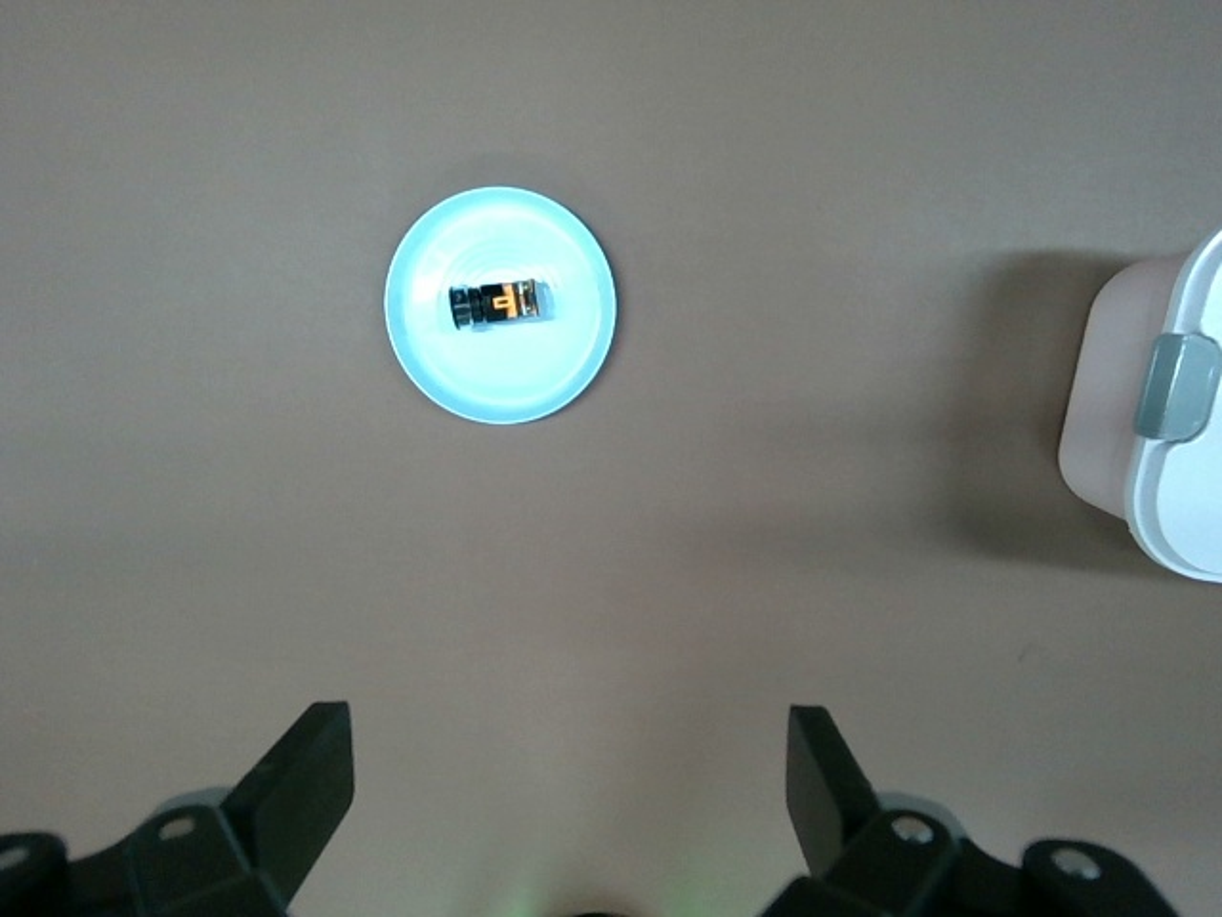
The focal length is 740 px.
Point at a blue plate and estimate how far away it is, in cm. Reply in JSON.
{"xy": [506, 371], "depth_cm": 60.5}
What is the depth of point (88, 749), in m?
0.689
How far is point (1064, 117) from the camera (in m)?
0.560
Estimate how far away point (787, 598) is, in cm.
63.7
